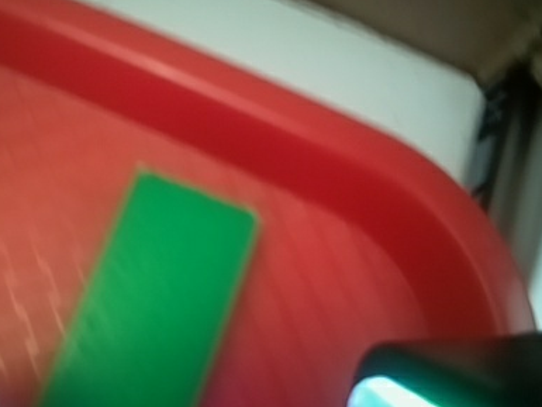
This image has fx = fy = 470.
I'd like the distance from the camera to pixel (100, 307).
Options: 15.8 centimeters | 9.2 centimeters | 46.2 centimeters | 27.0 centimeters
9.2 centimeters
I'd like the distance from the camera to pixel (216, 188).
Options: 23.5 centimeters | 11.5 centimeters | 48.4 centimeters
11.5 centimeters
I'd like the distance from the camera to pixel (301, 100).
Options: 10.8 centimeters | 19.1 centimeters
10.8 centimeters
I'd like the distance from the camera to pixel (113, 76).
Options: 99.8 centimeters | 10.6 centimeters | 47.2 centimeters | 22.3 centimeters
10.6 centimeters
